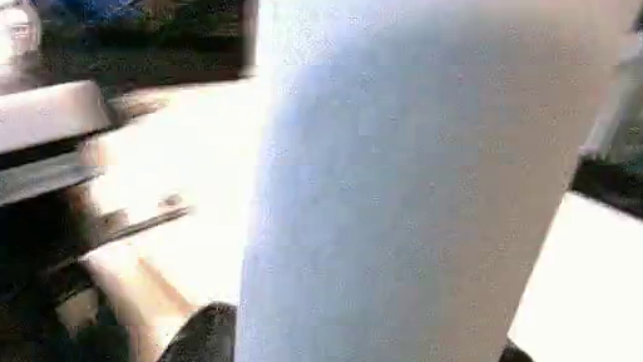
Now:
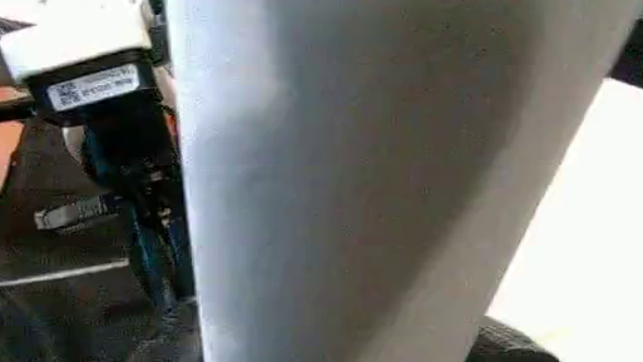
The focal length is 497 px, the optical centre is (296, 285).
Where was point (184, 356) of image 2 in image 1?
on the gripper
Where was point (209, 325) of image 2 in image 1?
on the gripper
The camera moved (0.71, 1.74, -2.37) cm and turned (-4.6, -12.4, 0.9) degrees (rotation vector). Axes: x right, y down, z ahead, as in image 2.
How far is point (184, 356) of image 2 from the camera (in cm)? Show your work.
Match in image 1: it moves with the camera, so can't triangulate
Depth ≈ 7.7 cm
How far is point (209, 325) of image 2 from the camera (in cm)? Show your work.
Match in image 1: it moves with the camera, so can't triangulate
Depth ≈ 6.7 cm
